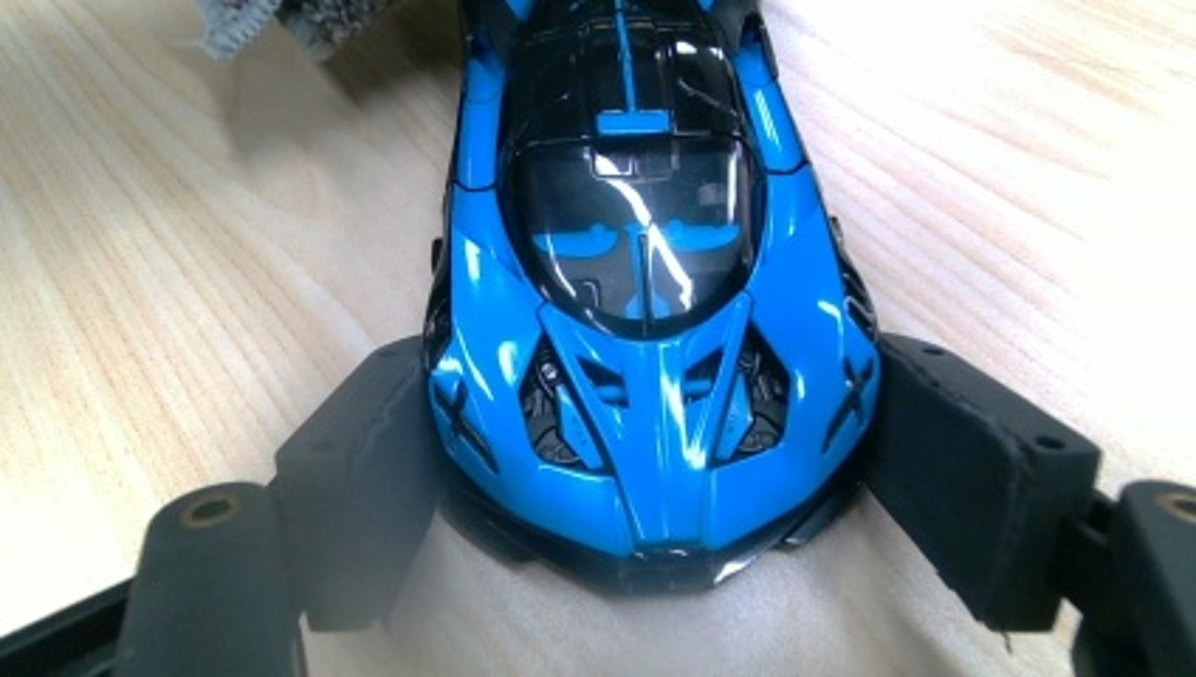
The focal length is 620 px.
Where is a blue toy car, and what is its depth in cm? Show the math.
Position in the image: (653, 359)
Endpoints: (432, 294), (867, 294)
Span in the image = 867 - 432 = 435 px
True span ≈ 5.9 cm
Depth = focal length * true span / span in the image = 620 * 5.9 / 435 = 8.4 cm
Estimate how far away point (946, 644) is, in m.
0.090
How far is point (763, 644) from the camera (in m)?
0.090
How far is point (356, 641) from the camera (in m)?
0.089
